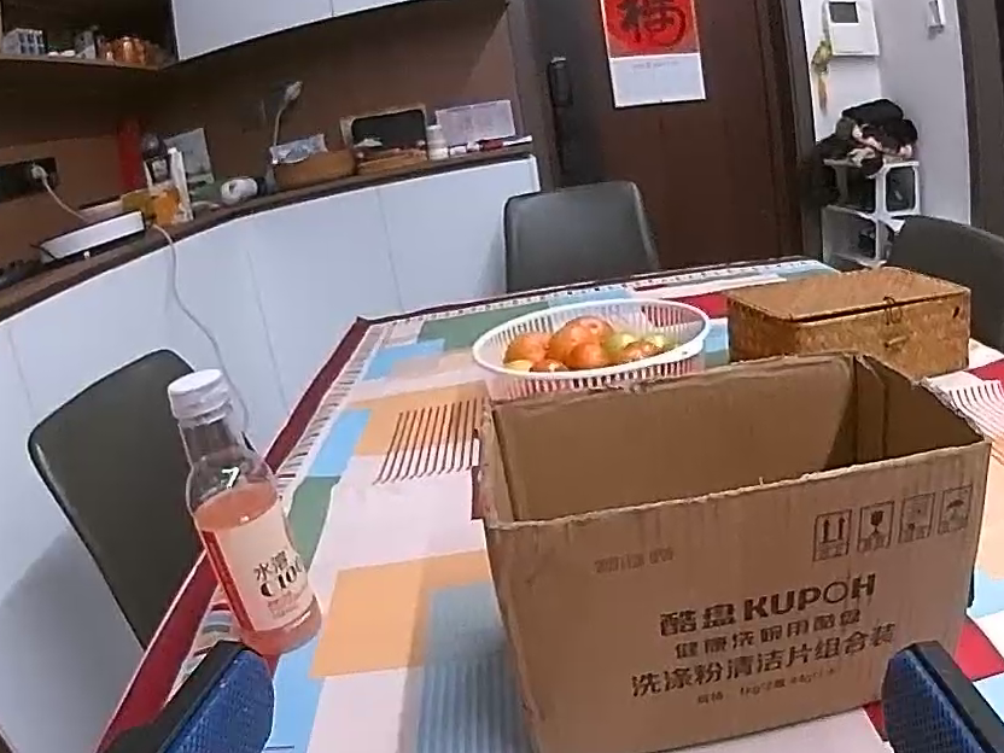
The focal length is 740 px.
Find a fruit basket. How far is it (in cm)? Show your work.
Pixel: (661, 321)
Edge pixels: (475, 358), (706, 331)
Apparent size = √((706 - 475)² + (358 - 331)²) = 233 px
Real size ≈ 26.2 cm
Depth = focal length · real size / apparent size = 740 · 26.2 / 233 = 83.2 cm
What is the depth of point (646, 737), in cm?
35.2
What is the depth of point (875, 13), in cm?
215.8
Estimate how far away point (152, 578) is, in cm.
81.0
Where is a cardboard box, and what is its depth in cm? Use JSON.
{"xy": [716, 555], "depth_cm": 30.9}
